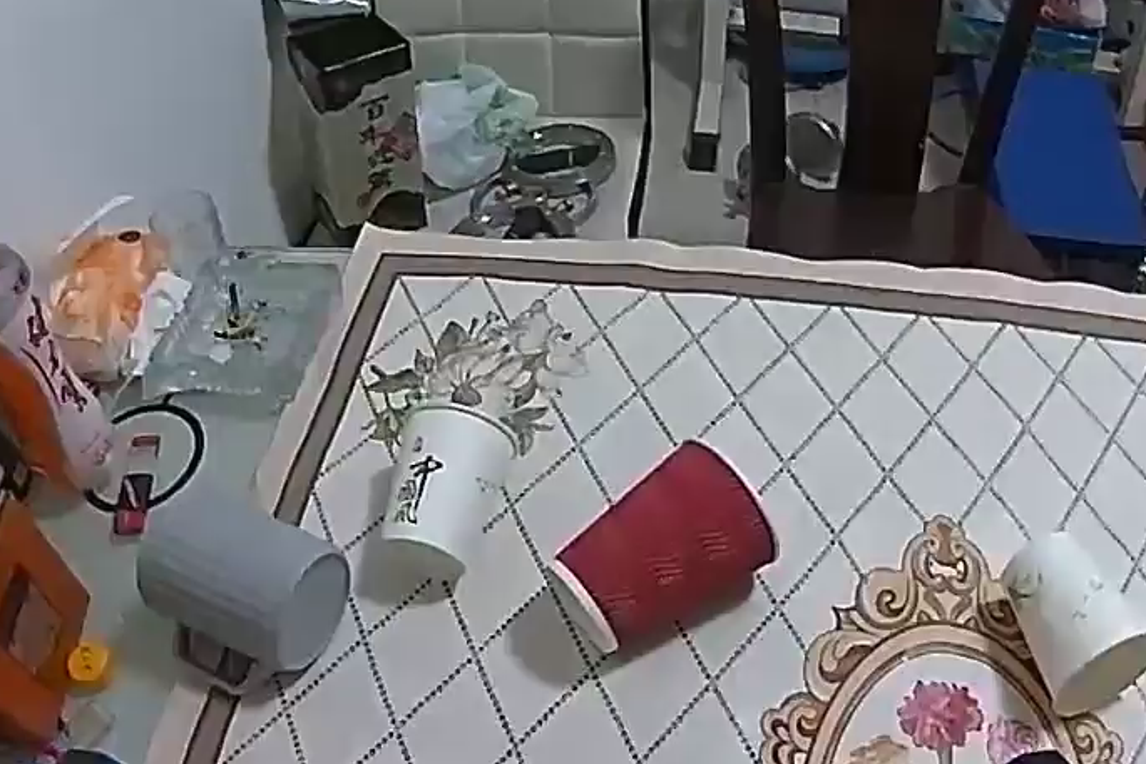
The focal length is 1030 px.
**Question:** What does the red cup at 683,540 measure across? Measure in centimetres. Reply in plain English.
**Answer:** From the image, the width of the red cup at 683,540 is estimated at 7.7 cm.

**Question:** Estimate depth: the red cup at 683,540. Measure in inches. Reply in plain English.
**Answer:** The red cup at 683,540 is at a depth of 21.3 in.

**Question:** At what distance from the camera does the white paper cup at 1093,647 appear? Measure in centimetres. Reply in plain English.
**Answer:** Along the camera's viewing axis, the white paper cup at 1093,647 is 48.0 cm out.

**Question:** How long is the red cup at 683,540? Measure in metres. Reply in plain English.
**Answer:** The longest visible dimension of the red cup at 683,540 is 0.117 m.

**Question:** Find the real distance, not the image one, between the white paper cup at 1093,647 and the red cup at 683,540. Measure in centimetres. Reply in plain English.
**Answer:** The red cup at 683,540 lies at a distance from the white paper cup at 1093,647 of about 23.0 cm.

